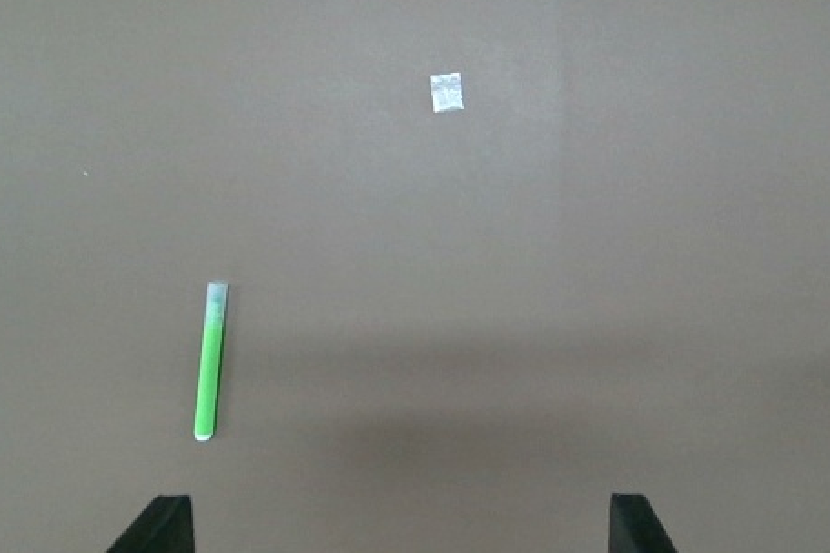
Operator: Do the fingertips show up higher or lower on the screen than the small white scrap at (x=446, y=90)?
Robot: lower
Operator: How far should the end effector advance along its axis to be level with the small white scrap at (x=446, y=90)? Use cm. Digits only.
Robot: 41.9
